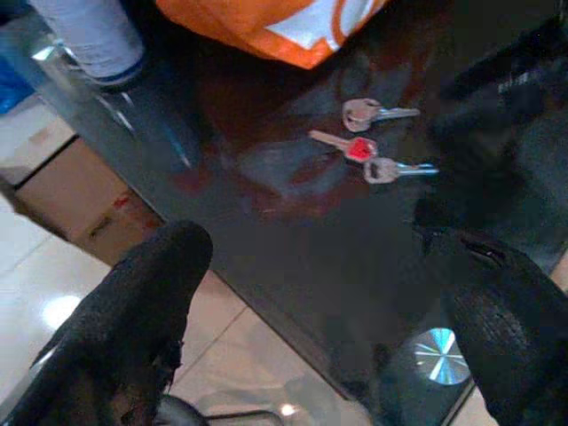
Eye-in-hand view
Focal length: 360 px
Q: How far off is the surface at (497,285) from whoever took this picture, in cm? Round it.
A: 7cm
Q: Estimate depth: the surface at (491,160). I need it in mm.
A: 239mm
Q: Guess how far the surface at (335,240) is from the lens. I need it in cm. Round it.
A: 23cm
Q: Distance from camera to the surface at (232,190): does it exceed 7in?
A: Yes
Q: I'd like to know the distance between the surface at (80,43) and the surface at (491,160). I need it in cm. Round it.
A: 33cm
